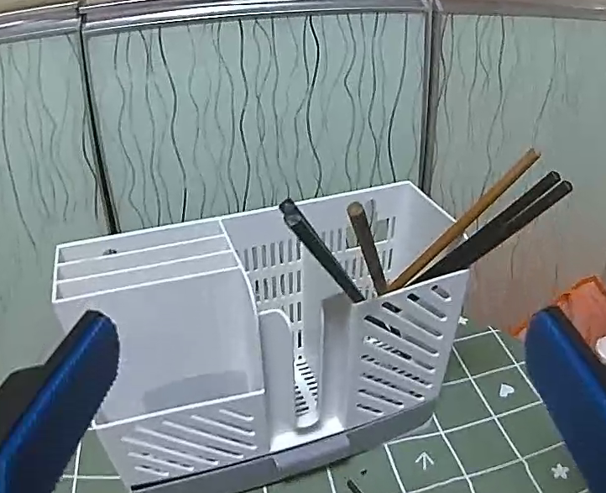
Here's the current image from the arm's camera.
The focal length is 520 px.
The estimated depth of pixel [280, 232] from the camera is 0.337 m.
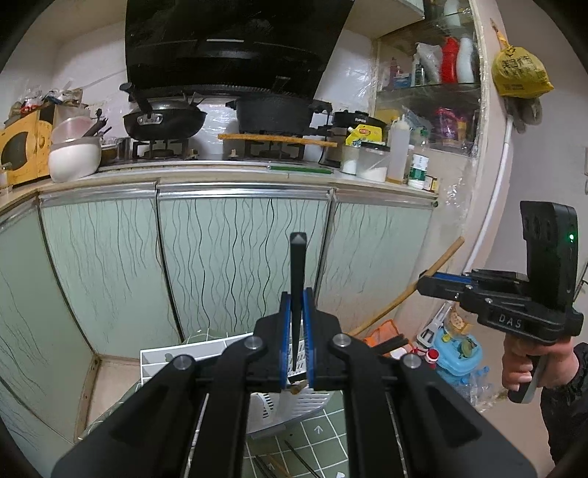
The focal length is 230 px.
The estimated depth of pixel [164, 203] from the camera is 0.475 m.
